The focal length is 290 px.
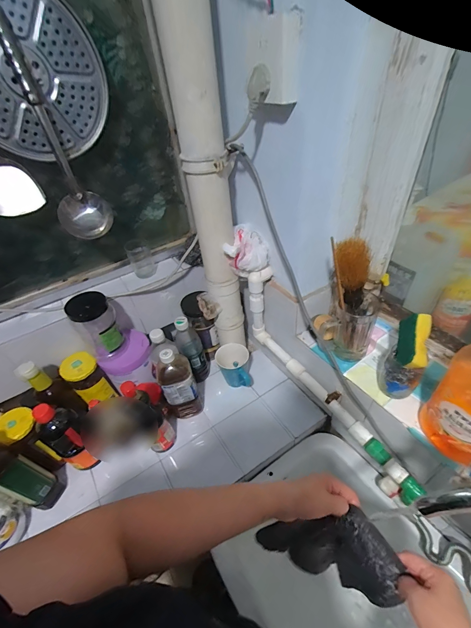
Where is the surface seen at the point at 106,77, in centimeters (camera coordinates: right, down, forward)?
(-23.9, -43.6, 60.7)

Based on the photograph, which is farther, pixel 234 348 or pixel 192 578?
pixel 234 348

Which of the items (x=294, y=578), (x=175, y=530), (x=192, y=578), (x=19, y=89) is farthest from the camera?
(x=294, y=578)

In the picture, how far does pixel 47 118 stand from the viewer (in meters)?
0.58

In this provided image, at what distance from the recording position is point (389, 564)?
12.71 inches

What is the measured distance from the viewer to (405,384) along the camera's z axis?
50.0 cm

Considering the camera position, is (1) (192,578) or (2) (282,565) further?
(2) (282,565)

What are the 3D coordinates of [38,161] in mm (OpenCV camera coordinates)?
(-369, -281, 599)

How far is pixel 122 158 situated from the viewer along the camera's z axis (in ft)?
2.29

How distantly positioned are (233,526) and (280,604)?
0.57 metres

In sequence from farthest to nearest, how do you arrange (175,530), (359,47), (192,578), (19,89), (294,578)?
1. (294,578)
2. (19,89)
3. (192,578)
4. (359,47)
5. (175,530)

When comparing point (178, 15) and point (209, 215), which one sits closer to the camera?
point (178, 15)

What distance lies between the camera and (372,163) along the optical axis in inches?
20.28

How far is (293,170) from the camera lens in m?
0.51

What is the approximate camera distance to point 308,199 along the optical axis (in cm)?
53.4

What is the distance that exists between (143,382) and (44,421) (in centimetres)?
22.5

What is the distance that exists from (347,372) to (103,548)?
0.51 m

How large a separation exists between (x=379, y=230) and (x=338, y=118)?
0.21 metres

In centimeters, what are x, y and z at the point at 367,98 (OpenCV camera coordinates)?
(19.8, -31.5, 46.4)

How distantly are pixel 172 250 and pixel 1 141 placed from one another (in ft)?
1.26

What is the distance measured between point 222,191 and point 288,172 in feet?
0.42

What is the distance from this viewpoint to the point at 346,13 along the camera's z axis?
395 mm

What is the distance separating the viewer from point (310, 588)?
25.49 inches
